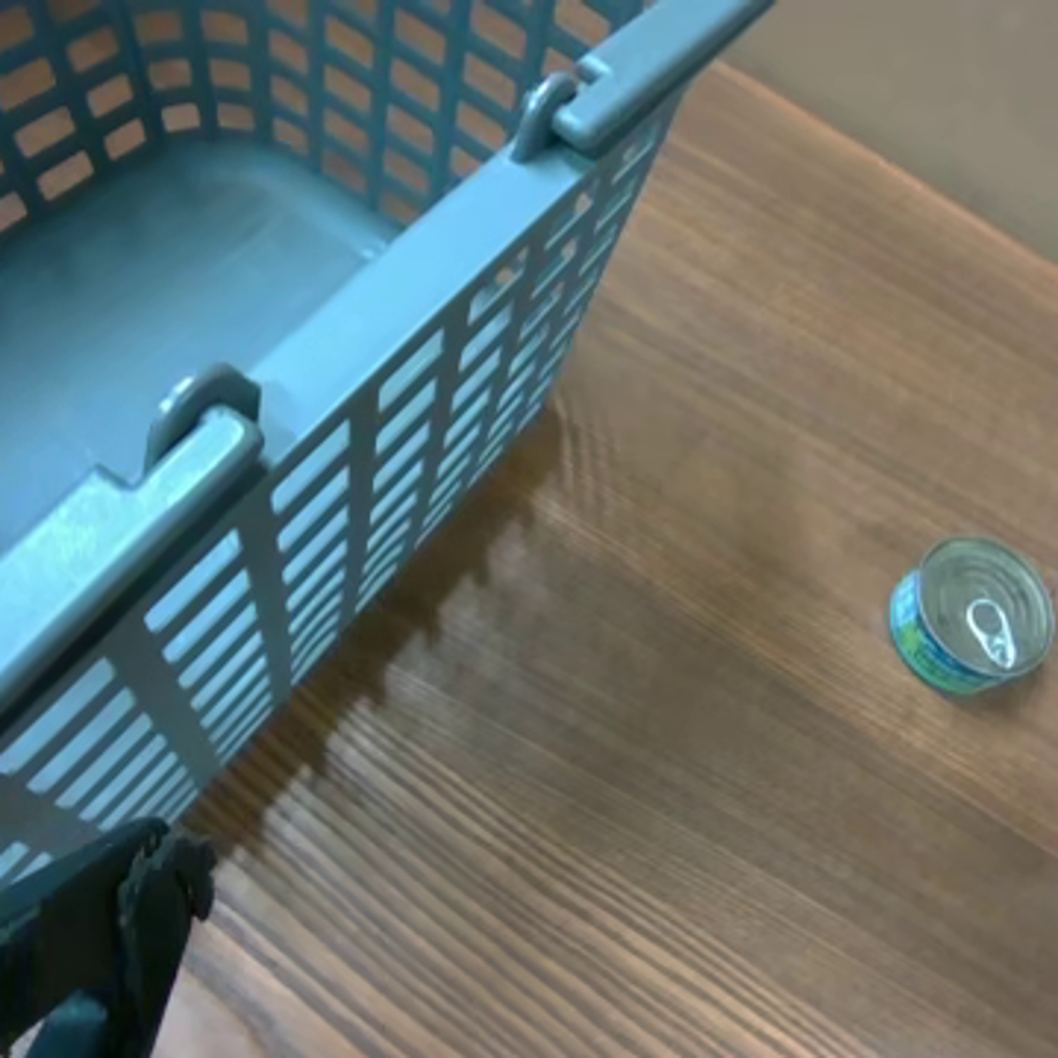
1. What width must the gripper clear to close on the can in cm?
~8.2 cm
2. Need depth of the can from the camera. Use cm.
~47.0 cm
